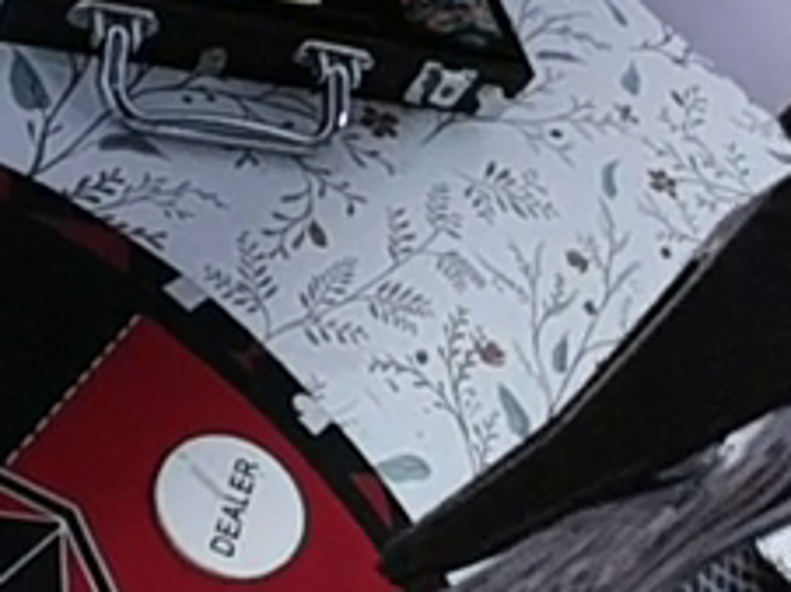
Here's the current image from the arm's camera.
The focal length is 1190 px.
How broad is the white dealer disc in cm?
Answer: 4.7 centimeters
